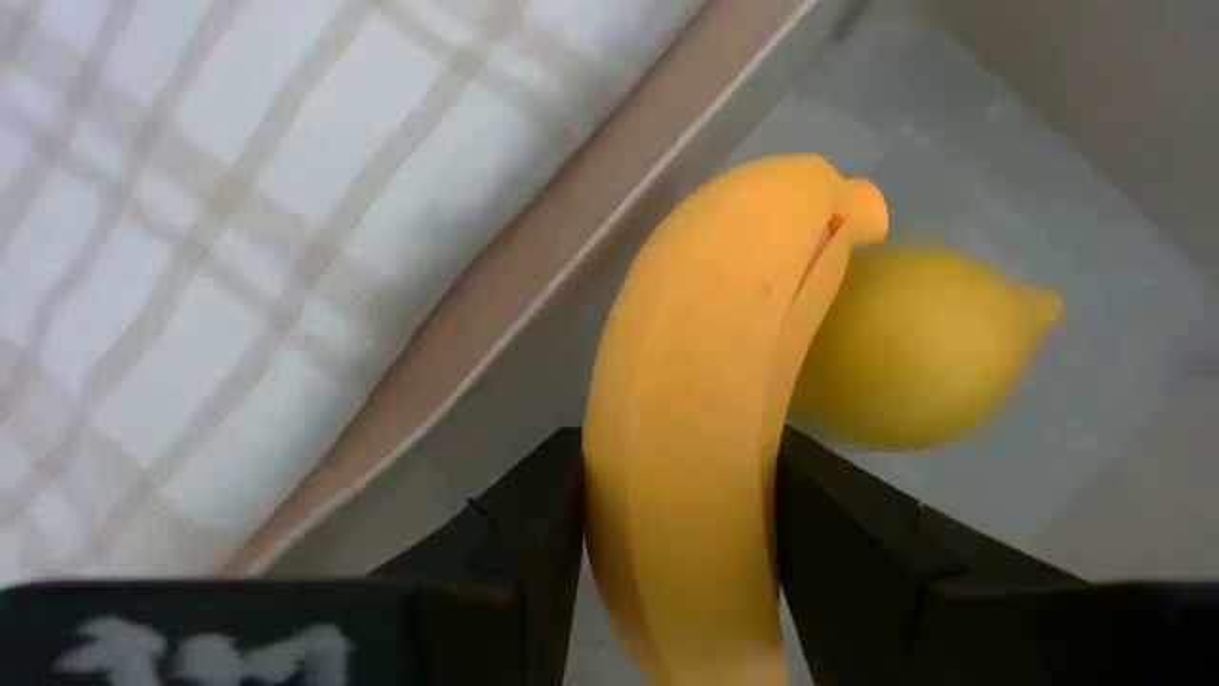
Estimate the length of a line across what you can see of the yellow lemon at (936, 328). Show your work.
Real size: about 4.0 cm
Endpoints: (885, 450), (967, 255)
Size in pixels = sqrt((967 - 885)^2 + (450 - 255)^2) = 212 px
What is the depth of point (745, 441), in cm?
8.0
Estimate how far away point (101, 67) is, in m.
0.121
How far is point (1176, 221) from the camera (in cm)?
14.4
